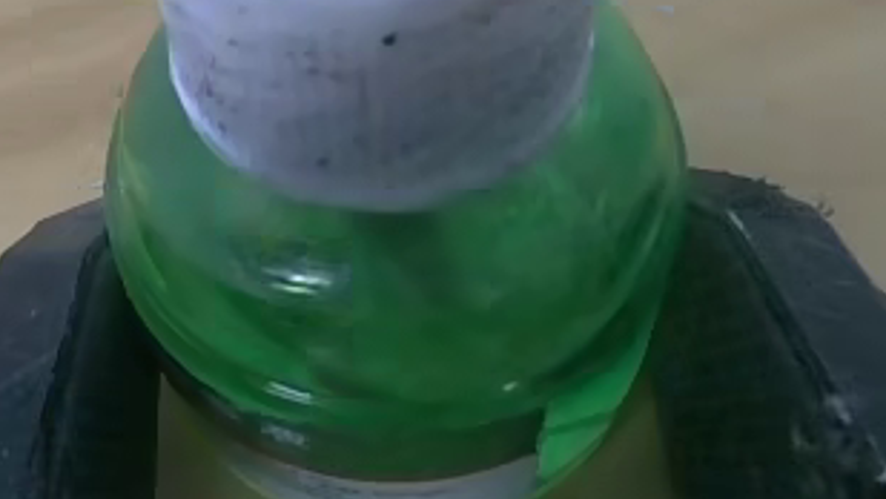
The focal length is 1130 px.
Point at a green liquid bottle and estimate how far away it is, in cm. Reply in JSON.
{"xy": [411, 371], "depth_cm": 7.0}
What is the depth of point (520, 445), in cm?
7.7
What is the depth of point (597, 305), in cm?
7.3
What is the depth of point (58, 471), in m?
0.063
